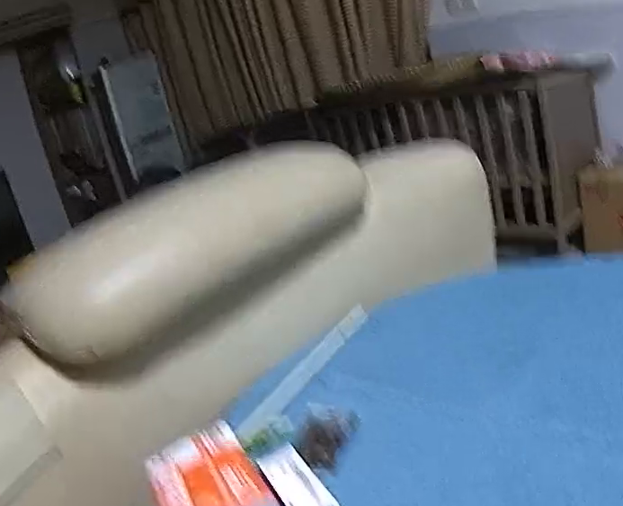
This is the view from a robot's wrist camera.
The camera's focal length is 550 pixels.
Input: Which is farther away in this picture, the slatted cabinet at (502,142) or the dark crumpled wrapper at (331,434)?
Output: the slatted cabinet
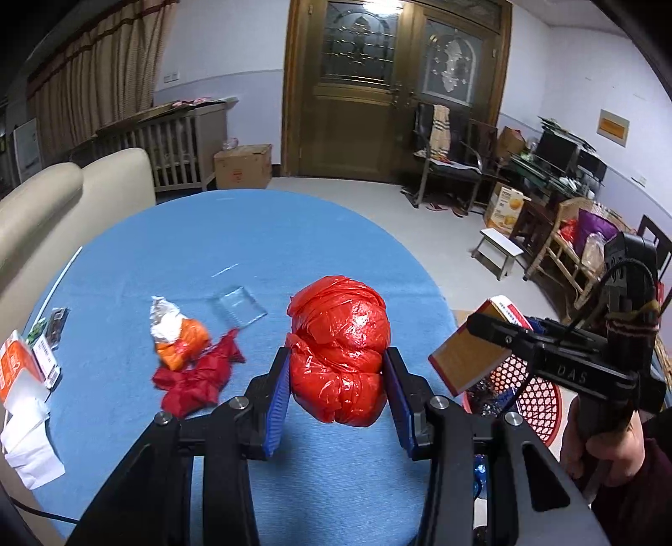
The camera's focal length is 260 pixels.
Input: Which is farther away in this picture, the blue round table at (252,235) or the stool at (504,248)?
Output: the stool
